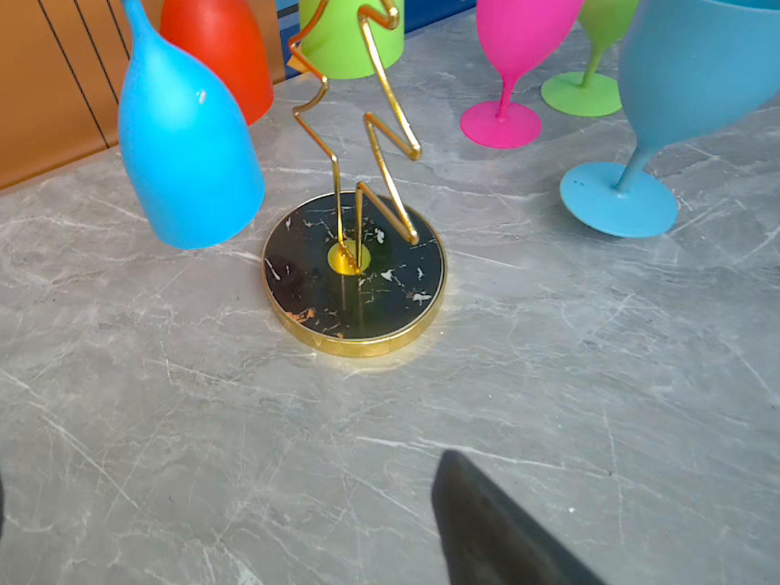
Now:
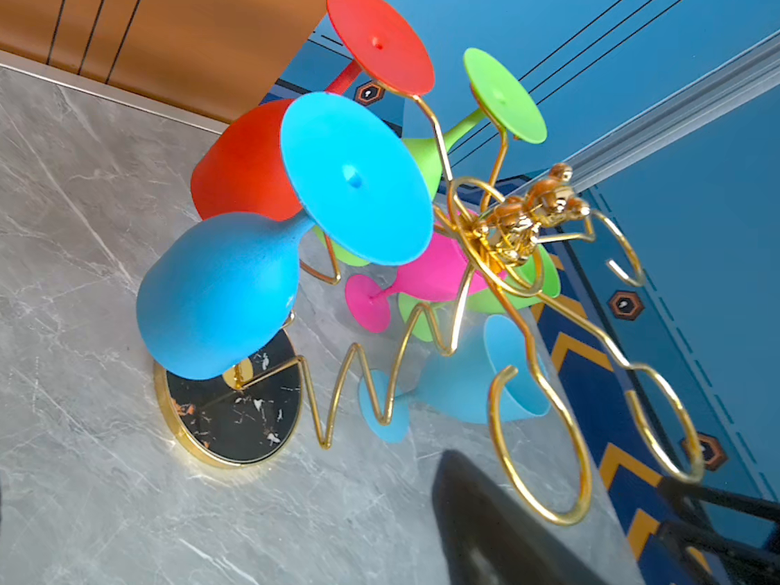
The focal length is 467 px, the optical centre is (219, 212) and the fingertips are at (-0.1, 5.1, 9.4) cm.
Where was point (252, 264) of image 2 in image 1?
[141, 101]
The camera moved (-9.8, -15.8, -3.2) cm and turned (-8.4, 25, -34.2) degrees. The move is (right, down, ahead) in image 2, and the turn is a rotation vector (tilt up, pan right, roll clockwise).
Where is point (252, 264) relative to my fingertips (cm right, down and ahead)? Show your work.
In image 1: (141, 101)
Lens distortion: small
With the camera's turn undone = (141, 101) rotated by (8.4, -25, 34.2) degrees = (25, -93)
Parallax in y = -93 - 264 = -357 px
Pixels from centre = -93 - 212 = -305 px
Depth = (focal length * move down - pixels from centre * move ahead) / parallax = (467 * (-15.8) - (-305) * (-3.2)) / (-357) = (-7378.6 - 976) / (-357) = -8354.6 / (-357) = 23.4 cm
Right of the camera ~ 1.6 cm
Down from the camera ~ 2.4 cm
From the fingertips = (right, down, depth) - fingertips = (1.6, 2.4, 23.4) - (-0.1, 5.1, 9.4) = (1.7, -2.7, 14.0) cm
If I closed now, would that point be between the fingertips? no
